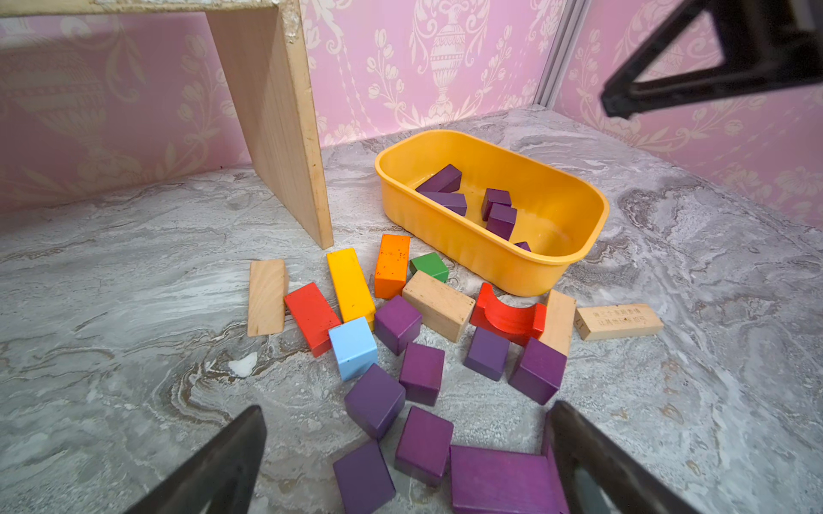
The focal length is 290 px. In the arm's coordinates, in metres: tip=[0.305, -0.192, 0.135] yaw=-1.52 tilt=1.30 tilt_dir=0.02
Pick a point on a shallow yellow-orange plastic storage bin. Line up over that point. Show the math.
Shallow yellow-orange plastic storage bin: at (561, 206)
Spot straight below the gripper: (393, 492)
Gap right in the picture ≈ 0.197 m
Gap up in the picture ≈ 0.261 m
Picture right, in the arm's axes = (cos(yaw), sin(yaw)) = (cos(-1.52), sin(-1.52)) = (0.051, -0.999)
Picture up, in the arm's axes = (-sin(yaw), cos(yaw)) = (0.999, 0.051)
Move = gap right * picture right + gap up * picture up = 0.197 * (0.051, -0.999) + 0.261 * (0.999, 0.051) = (0.271, -0.183) m
New position = tip + move = (0.305, -0.192) + (0.271, -0.183) = (0.576, -0.375) m
Length of the move = sqrt(0.271^2 + (-0.183)^2) = 0.327 m
Lined up before the move (within 0.02 m)? 0.327 >= 0.02, so no
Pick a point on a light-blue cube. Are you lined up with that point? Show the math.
Light-blue cube: at (352, 339)
Spot straight below the gripper: (393, 492)
Gap right in the picture ≈ -0.035 m
Gap up in the picture ≈ 0.085 m
Picture right, in the arm's axes = (cos(yaw), sin(yaw)) = (cos(-1.52), sin(-1.52)) = (0.051, -0.999)
Picture up, in the arm's axes = (-sin(yaw), cos(yaw)) = (0.999, 0.051)
Move = gap right * picture right + gap up * picture up = -0.035 * (0.051, -0.999) + 0.085 * (0.999, 0.051) = (0.083, 0.039) m
New position = tip + move = (0.305, -0.192) + (0.083, 0.039) = (0.388, -0.153) m
Length of the move = sqrt(0.083^2 + 0.039^2) = 0.092 m
Lined up (within 0.02 m)? 0.092 >= 0.02, so no
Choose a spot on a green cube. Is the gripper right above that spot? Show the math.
Green cube: at (427, 263)
Spot straight below the gripper: (393, 492)
Gap right in the picture ≈ 0.028 m
Gap up in the picture ≈ 0.178 m
Picture right, in the arm's axes = (cos(yaw), sin(yaw)) = (cos(-1.52), sin(-1.52)) = (0.051, -0.999)
Picture up, in the arm's axes = (-sin(yaw), cos(yaw)) = (0.999, 0.051)
Move = gap right * picture right + gap up * picture up = 0.028 * (0.051, -0.999) + 0.178 * (0.999, 0.051) = (0.179, -0.019) m
New position = tip + move = (0.305, -0.192) + (0.179, -0.019) = (0.484, -0.211) m
Length of the move = sqrt(0.179^2 + (-0.019)^2) = 0.180 m
Lined up (within 0.02 m)? 0.180 >= 0.02, so no
